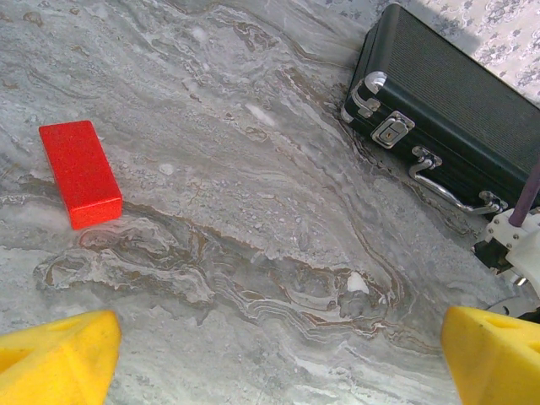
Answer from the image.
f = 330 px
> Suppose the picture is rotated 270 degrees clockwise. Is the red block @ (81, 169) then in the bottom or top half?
Bottom
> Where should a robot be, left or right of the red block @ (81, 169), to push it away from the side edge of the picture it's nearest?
Left
